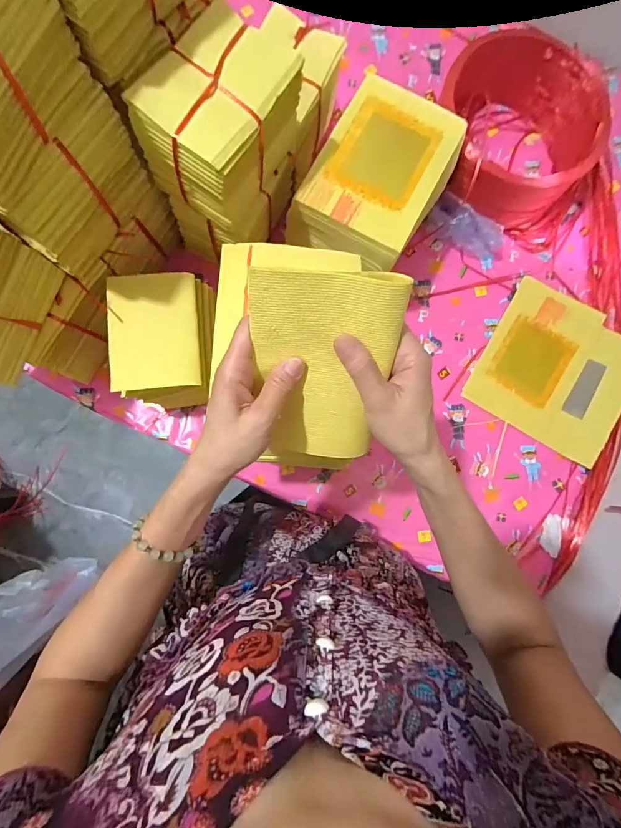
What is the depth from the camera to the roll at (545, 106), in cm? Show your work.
Opposite edges: (523, 27), (523, 230)
True size parallel to the image plane ≈ 34.9 cm
Size in the image = 230 - 27 = 203 px
Focal length ≈ 400 px
Depth = focal length × true size / size in the image = 400 × 34.9 / 203 = 68.8 cm
